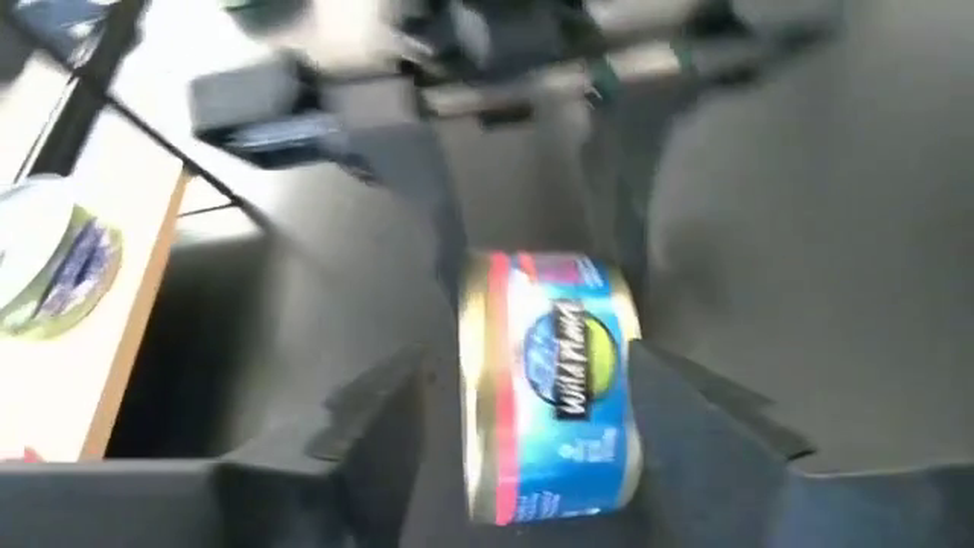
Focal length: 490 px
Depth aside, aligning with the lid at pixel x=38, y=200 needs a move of 253 mm to the left and 6 mm up.
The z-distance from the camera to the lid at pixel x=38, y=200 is 262 mm.
